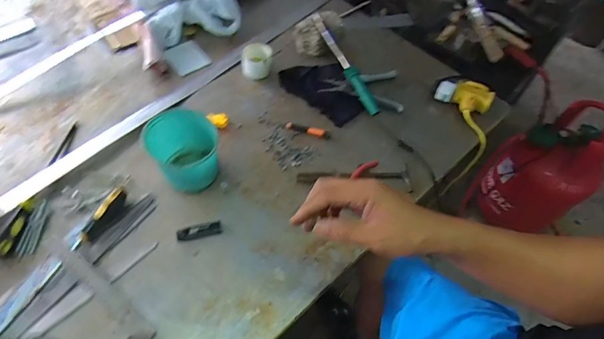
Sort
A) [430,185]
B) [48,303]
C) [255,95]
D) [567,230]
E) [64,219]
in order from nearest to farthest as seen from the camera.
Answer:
[48,303]
[64,219]
[430,185]
[255,95]
[567,230]

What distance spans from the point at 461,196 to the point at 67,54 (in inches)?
57.85

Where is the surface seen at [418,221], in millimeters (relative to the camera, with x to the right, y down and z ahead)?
(117, 52, 381)

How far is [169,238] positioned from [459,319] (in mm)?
489

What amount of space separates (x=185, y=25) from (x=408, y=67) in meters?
0.589

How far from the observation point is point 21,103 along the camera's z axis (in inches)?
33.73

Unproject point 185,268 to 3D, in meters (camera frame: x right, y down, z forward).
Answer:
(-0.193, 0.164, 0.630)

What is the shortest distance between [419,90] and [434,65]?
0.442 feet

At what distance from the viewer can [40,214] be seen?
0.667 meters

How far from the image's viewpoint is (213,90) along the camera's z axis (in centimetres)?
83.6

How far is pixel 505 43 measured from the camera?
4.485 feet

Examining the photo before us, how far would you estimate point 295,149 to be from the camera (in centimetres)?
78.4

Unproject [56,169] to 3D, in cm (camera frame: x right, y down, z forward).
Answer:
(-47.8, -0.1, 73.9)

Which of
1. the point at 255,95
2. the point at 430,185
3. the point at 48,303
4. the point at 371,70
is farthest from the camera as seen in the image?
the point at 371,70

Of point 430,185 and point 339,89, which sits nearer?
point 430,185

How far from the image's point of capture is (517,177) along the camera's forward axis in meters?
1.382

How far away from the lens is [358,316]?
3.425 ft

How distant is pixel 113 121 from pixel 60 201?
190mm

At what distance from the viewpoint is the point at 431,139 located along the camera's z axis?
3.301ft

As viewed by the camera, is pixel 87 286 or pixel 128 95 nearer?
pixel 87 286

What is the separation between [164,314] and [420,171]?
0.534 metres

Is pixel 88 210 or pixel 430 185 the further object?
pixel 430 185

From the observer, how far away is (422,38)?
1.147 m
